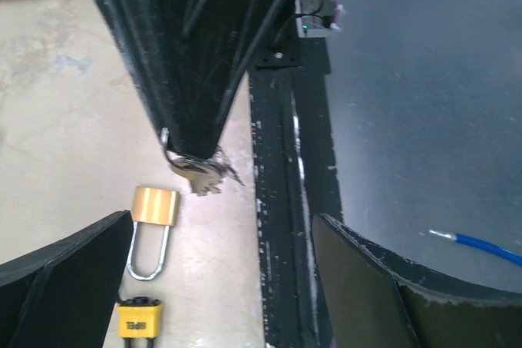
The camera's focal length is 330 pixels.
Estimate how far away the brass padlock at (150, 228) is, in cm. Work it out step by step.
Physical size ≈ 11.4 cm
Endpoints: (141, 279), (158, 189)
Apparent size = √((158 − 141)² + (279 − 189)²) = 92 px
Depth = focal length × physical size / apparent size = 330 × 11.4 / 92 = 40.9 cm
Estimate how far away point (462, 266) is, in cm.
41.2
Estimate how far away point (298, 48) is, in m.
0.499
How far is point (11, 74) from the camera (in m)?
0.485
